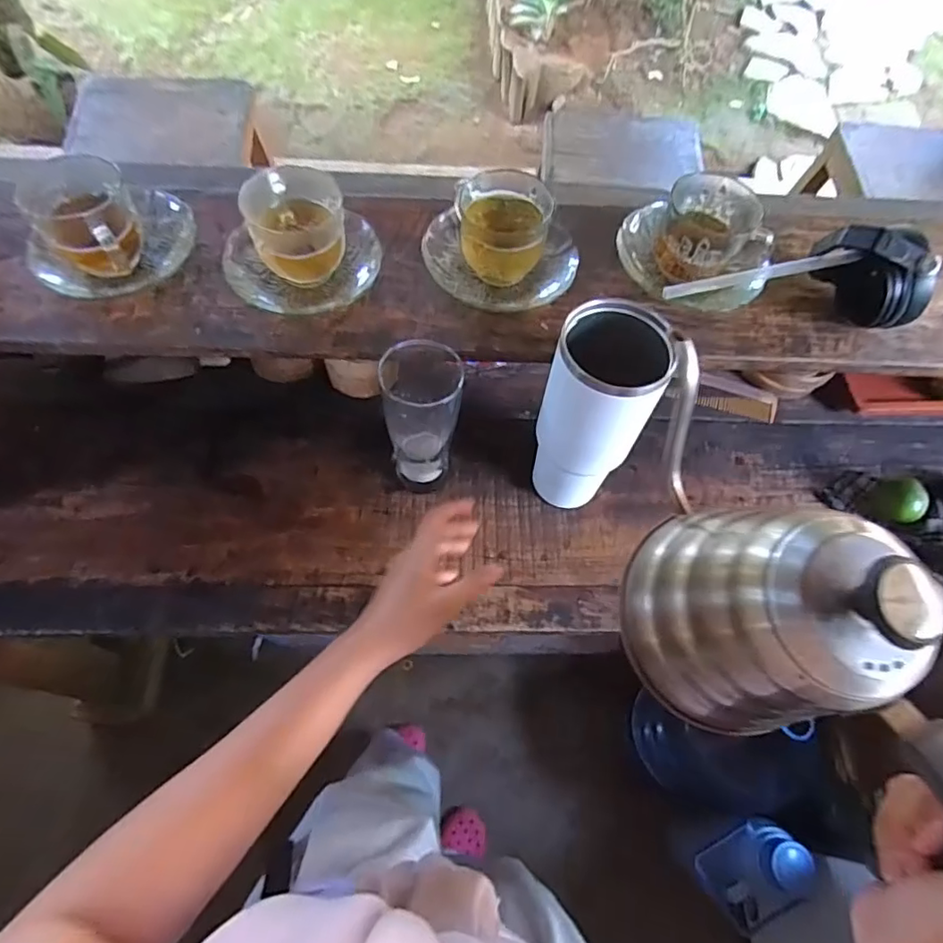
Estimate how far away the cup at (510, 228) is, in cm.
50.6
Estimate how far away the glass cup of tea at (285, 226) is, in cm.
48.7
